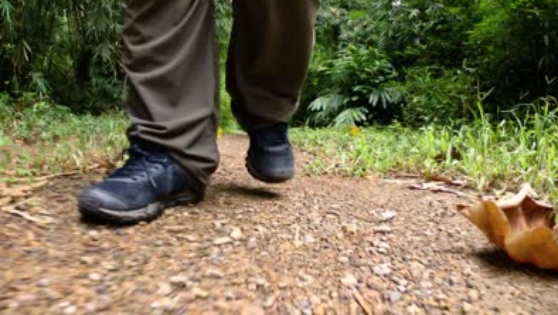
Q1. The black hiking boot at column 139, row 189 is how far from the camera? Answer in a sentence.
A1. The estimated depth of the black hiking boot at column 139, row 189 from the camera is 63.9 inches.

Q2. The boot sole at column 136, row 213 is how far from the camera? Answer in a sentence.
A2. The estimated depth of the boot sole at column 136, row 213 from the camera is 62.8 inches.

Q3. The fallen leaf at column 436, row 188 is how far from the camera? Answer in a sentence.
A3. The estimated depth of the fallen leaf at column 436, row 188 from the camera is 82.3 inches.

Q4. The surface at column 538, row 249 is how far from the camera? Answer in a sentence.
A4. The estimated depth of the surface at column 538, row 249 from the camera is 55.6 inches.

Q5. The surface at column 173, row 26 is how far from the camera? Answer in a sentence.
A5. The estimated depth of the surface at column 173, row 26 from the camera is 67.2 inches.

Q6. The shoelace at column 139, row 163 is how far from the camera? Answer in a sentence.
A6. The estimated depth of the shoelace at column 139, row 163 from the camera is 65.9 inches.

